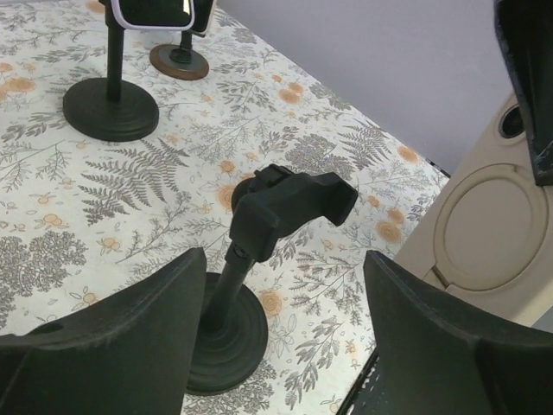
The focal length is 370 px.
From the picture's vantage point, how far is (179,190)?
17.45 inches

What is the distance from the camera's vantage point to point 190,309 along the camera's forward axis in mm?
125

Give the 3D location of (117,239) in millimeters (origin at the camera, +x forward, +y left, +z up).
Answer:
(378, 158, -33)

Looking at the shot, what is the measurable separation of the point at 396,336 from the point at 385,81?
0.717 meters

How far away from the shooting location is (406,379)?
0.095 metres

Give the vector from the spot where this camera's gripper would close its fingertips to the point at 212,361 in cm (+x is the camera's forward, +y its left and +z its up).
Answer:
(17.5, 5.9, -11.4)

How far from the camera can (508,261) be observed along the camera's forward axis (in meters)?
0.140

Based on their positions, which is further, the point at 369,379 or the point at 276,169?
the point at 369,379

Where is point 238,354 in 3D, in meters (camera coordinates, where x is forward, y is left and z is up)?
(0.334, 0.034, -0.133)

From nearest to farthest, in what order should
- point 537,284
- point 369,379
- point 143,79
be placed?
point 537,284
point 369,379
point 143,79

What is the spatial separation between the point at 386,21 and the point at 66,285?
26.35 inches

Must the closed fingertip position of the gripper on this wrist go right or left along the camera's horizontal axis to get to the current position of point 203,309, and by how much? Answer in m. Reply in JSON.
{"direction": "left", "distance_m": 0.071}

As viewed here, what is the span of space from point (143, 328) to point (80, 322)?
1.3cm

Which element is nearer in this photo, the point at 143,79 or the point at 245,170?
the point at 245,170

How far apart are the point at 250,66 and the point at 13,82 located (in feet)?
1.200

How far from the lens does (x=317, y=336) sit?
37.9 centimetres

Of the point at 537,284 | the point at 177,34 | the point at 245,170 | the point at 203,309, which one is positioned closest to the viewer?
the point at 537,284

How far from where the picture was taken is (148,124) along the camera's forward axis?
482 millimetres

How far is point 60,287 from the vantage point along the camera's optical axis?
0.331m

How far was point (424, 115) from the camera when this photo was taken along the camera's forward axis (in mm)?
718

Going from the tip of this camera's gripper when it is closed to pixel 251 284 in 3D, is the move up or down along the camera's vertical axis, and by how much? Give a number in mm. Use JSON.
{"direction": "down", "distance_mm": 61}

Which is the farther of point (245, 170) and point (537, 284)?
point (245, 170)

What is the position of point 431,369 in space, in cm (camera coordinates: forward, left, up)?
(7.8, -3.4, -3.5)

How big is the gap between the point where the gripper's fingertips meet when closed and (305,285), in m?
0.275

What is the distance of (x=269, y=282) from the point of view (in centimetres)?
40.2

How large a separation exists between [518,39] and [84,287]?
1.180 feet

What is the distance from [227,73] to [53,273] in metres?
0.439
